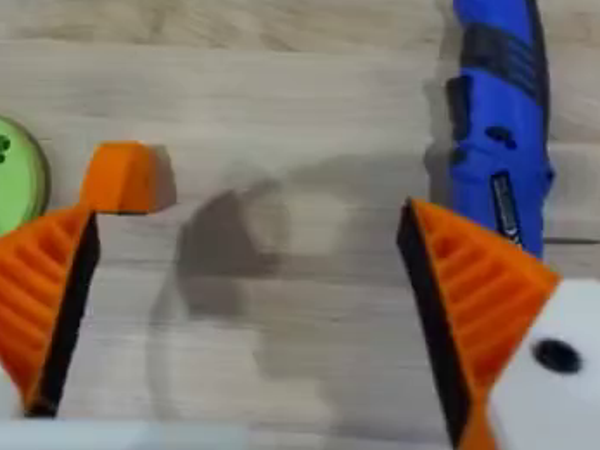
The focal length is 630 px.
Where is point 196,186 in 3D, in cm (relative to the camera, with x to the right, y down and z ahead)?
(-6.3, -2.3, 37.6)

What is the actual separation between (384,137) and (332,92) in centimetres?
4.1

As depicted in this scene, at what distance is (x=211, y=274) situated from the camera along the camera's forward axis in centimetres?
37.7

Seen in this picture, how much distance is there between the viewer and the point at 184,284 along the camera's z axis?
0.376m

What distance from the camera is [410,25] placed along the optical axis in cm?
38.2

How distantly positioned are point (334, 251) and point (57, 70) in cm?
20.1

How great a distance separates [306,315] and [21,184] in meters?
0.183

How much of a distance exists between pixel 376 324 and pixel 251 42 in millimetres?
184

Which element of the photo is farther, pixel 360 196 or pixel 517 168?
pixel 360 196

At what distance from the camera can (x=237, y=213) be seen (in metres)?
0.378

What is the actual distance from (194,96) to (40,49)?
0.100 m

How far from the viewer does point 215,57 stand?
0.376m

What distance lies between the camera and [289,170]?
14.91 inches

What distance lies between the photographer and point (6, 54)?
1.214ft

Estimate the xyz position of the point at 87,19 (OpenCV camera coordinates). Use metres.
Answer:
(-0.131, -0.126, 0.372)

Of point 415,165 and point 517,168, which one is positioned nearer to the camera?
point 517,168

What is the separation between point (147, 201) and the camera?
348 mm

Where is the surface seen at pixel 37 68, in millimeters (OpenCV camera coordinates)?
(-161, -96, 371)

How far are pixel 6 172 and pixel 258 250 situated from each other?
0.154 metres

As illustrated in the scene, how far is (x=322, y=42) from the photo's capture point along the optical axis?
379 mm

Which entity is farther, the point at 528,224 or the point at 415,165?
the point at 415,165
